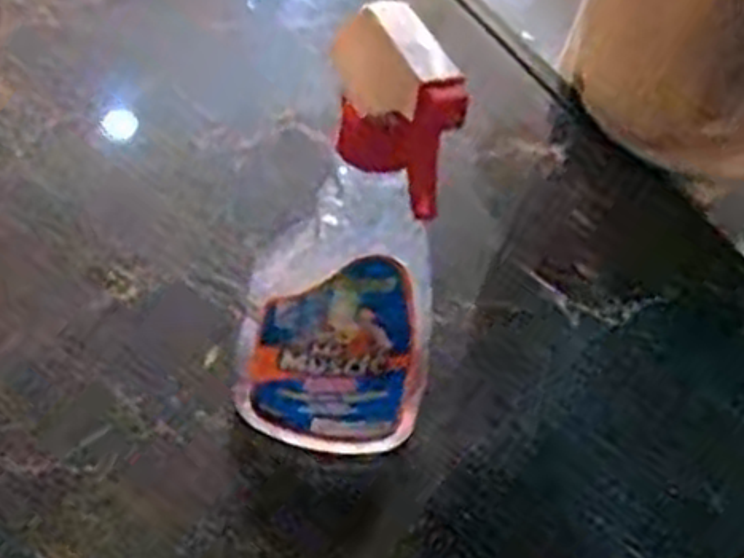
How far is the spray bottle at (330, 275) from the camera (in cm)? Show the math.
Endpoints: (390, 0), (318, 454)
Actual size ≈ 19.5 cm
Size in pixels = √((390 - 318)² + (454 - 0)²) = 460 px
Focal length ≈ 1050 px
Depth = focal length × actual size / size in pixels = 1050 × 19.5 / 460 = 44.5 cm
